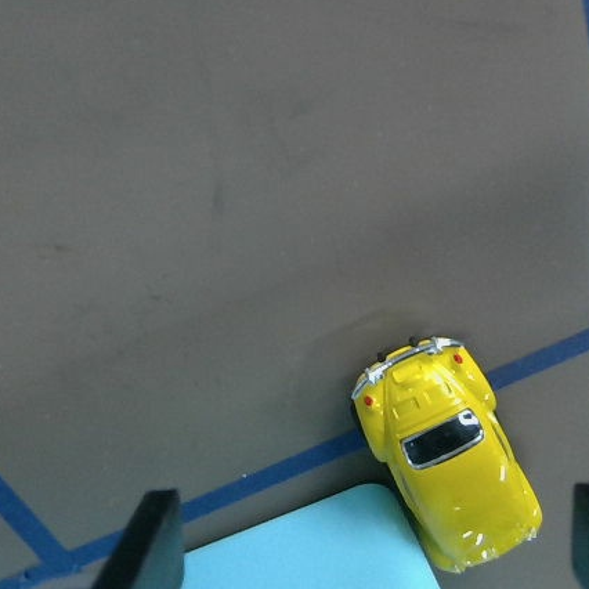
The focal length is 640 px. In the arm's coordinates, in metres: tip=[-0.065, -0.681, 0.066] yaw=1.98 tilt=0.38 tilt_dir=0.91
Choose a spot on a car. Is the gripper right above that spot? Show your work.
Car: pixel (425, 403)
Where the gripper would land: (322, 357)
Offset right in the picture ≈ 0.029 m
Offset up in the picture ≈ -0.006 m
Picture right, in the arm's axes = (cos(yaw), sin(yaw)) = (cos(1.98), sin(1.98)) = (-0.398, 0.917)
Picture up, in the arm's axes = (-sin(yaw), cos(yaw)) = (-0.917, -0.398)
Move = offset right · picture right + offset up · picture up = 0.029 · (-0.398, 0.917) + (-0.006) · (-0.917, -0.398) = (-0.006, 0.029) m
Target = tip + move = (-0.065, -0.681) + (-0.006, 0.029) = (-0.071, -0.652) m
Distance to move = √((-0.006)² + 0.029²) = 0.030 m
Lined up (within 0.02 m)? 0.030 ≥ 0.02, so no
